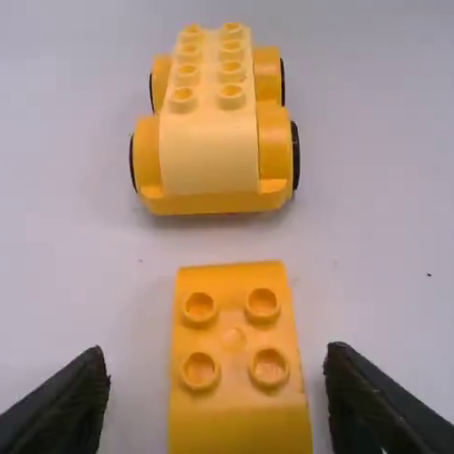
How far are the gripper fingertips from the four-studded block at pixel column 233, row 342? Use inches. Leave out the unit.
0.4
